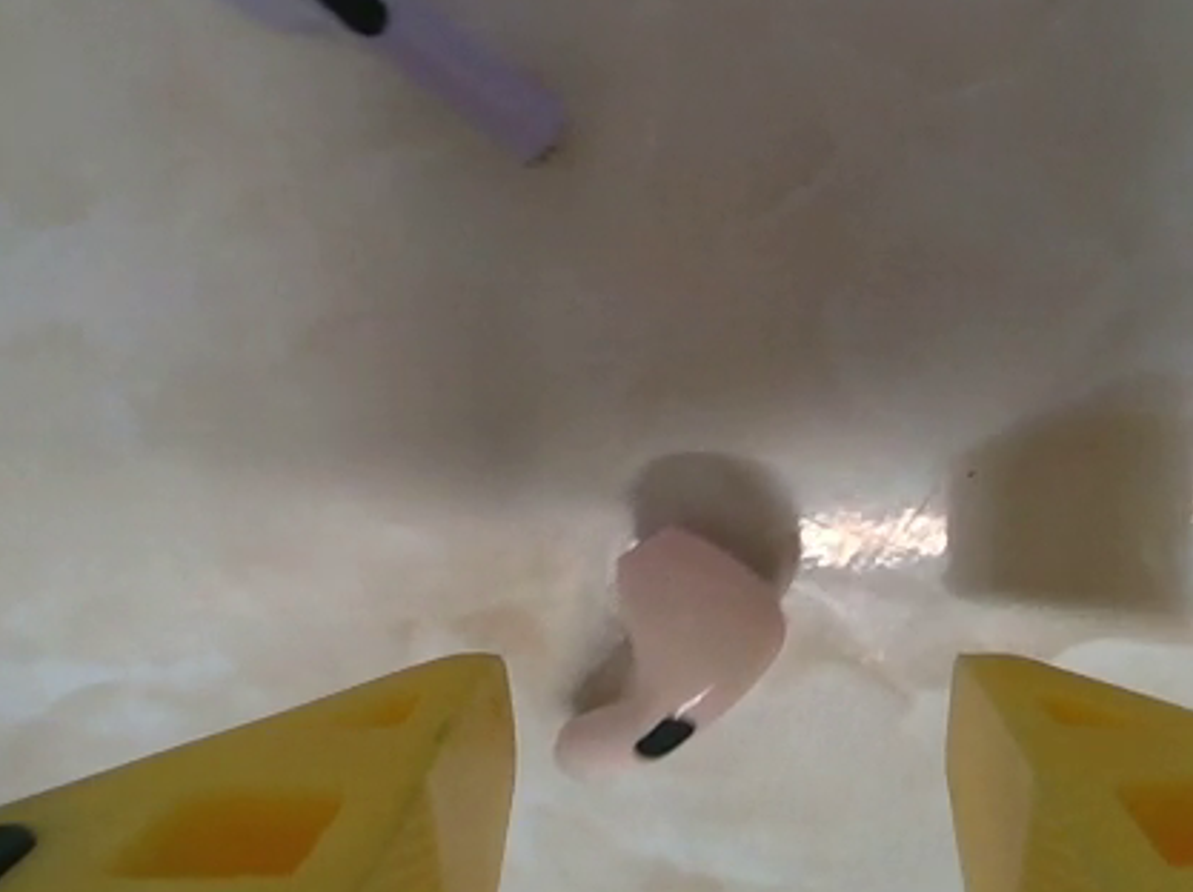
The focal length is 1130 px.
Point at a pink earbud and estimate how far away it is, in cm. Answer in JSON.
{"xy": [702, 616], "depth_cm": 9.8}
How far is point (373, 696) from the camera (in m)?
0.08
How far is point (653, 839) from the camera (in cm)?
12.1
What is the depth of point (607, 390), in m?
0.10
